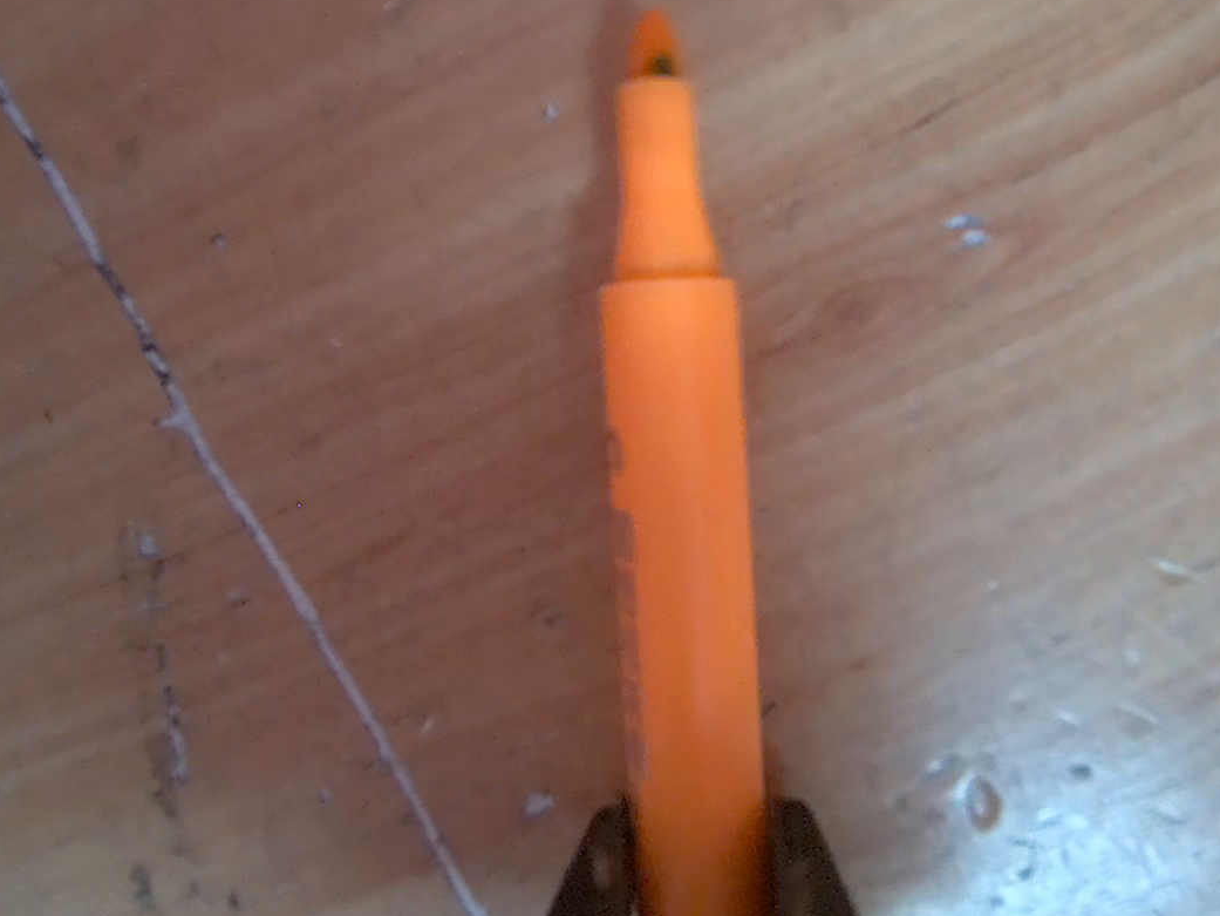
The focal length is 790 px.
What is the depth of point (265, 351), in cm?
9.8
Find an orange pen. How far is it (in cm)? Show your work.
Location: (667, 303)
Opposite edges: (618, 574), (751, 567)
Size in the image = √((751 − 618)² + (574 − 567)²) = 133 px
Actual size ≈ 1.4 cm
Distance from the camera = focal length × actual size / size in the image = 790 × 1.4 / 133 = 8.3 cm
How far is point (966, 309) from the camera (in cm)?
9.1
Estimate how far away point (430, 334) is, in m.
0.096
